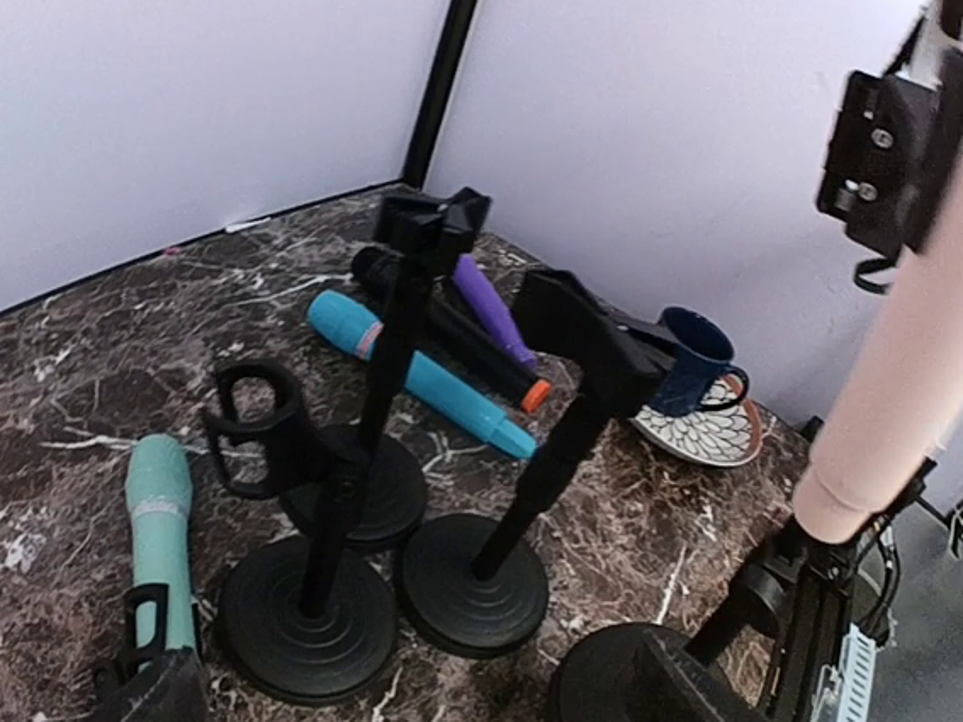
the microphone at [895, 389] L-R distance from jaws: right: 0.118 metres
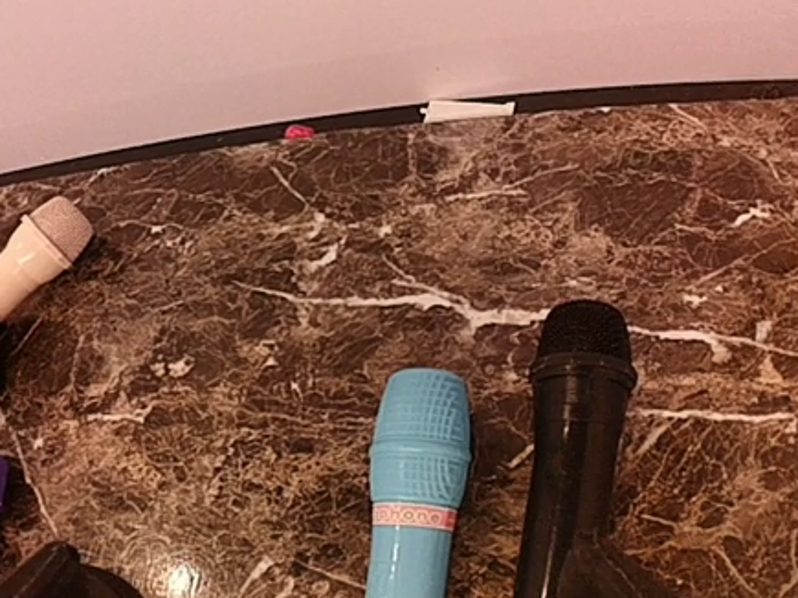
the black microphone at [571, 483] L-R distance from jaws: right: 0.099 metres
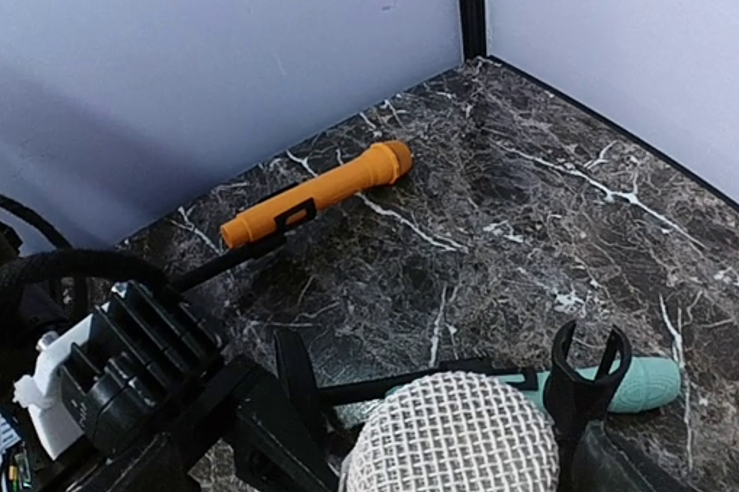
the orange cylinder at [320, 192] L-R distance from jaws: left: 0.062 metres
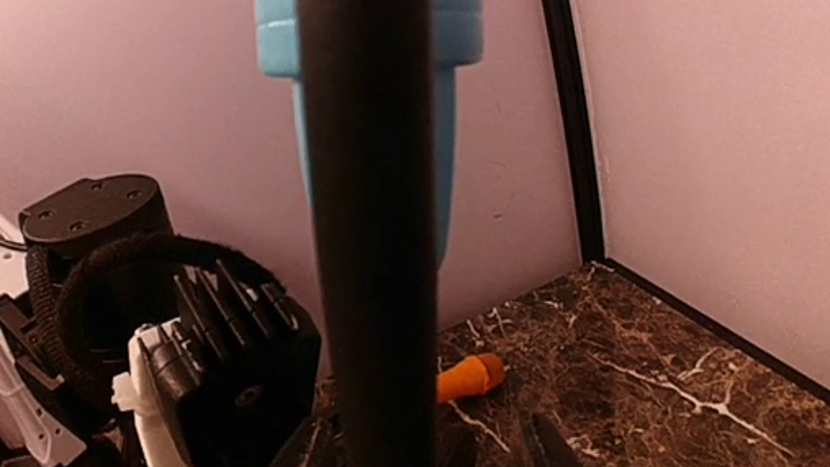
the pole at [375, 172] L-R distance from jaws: left: 0.005 metres
